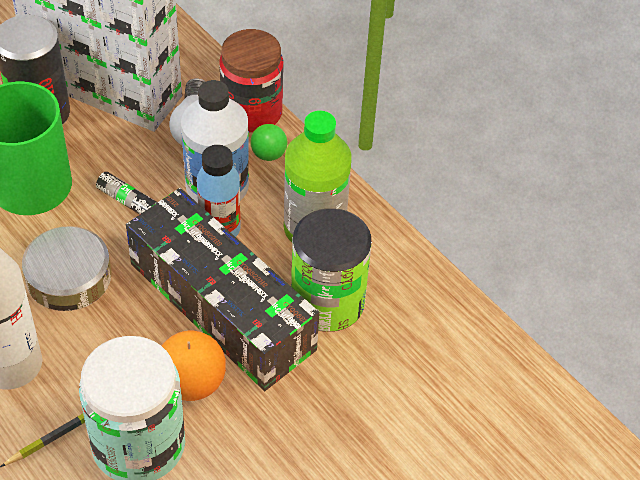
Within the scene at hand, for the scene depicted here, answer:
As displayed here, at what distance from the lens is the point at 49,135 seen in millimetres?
1291

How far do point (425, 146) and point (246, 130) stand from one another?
4.304ft

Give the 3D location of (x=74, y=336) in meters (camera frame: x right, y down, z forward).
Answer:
(-0.239, 0.094, 1.276)

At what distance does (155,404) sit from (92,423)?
0.06 m

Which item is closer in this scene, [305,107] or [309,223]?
[309,223]

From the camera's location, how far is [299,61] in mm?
2722

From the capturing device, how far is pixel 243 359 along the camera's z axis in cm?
124.0

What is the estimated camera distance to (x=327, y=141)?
1.24m

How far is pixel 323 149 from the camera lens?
1.25 meters

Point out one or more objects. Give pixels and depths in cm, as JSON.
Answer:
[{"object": "can", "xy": [33, 56], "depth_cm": 133.5}]

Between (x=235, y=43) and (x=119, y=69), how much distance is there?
0.412 feet

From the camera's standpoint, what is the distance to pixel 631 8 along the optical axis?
2.85 metres

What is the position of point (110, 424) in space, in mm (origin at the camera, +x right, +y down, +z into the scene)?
(-176, 155, 1098)

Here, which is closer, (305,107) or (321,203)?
(321,203)

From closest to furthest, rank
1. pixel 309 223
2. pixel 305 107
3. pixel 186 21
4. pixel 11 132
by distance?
pixel 309 223 < pixel 11 132 < pixel 186 21 < pixel 305 107

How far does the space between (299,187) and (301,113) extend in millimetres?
1376

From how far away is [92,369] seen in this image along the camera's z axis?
3.638 ft

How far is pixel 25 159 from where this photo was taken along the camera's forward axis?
129.4cm
